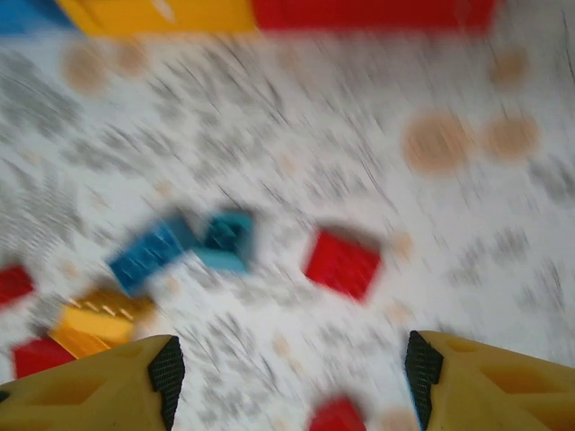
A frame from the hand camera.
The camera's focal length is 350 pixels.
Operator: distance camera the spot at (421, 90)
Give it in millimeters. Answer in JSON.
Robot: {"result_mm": 210}
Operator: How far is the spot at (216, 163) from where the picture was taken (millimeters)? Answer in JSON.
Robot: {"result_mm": 250}
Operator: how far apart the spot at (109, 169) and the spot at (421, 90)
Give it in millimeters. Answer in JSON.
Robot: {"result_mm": 233}
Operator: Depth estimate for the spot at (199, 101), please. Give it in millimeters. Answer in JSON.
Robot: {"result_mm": 245}
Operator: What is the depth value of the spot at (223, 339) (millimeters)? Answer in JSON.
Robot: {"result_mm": 274}
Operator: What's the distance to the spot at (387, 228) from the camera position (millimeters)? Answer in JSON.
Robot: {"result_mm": 228}
